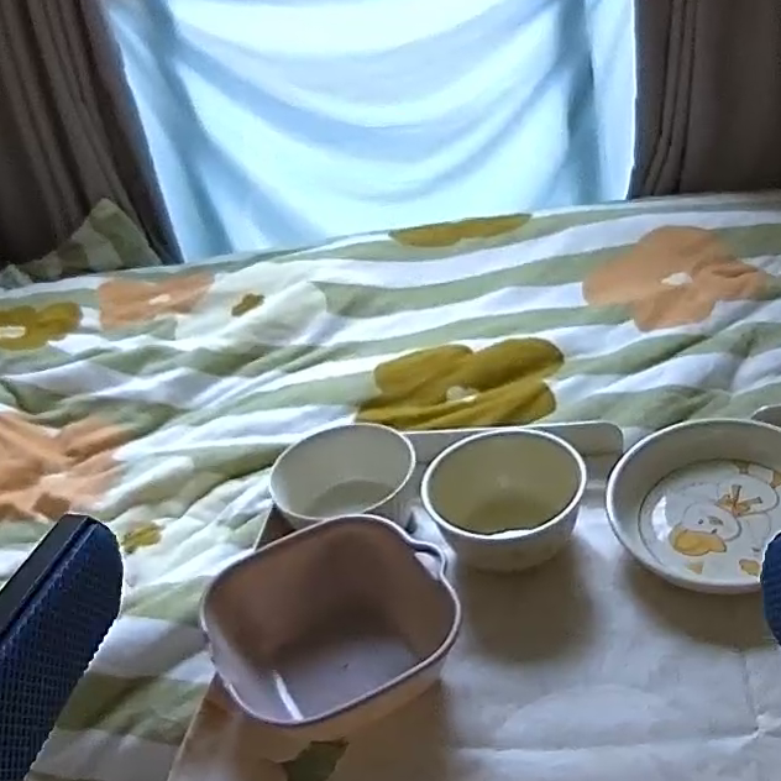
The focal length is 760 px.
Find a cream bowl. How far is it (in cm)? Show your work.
Location: (506, 499)
Endpoints: (422, 501), (580, 501)
Size in pixels = 580 - 422 = 158 px
True size: about 11.3 cm
Depth = focal length * true size / size in pixels = 760 * 11.3 / 158 = 54.4 cm
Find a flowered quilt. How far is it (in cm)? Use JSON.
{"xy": [320, 342], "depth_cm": 119.0}
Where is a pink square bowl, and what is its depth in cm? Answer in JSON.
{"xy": [329, 622], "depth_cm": 49.9}
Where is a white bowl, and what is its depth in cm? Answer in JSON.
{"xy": [344, 475], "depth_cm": 60.1}
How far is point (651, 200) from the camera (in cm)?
145.9
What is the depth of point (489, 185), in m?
1.708
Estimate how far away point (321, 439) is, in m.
0.601
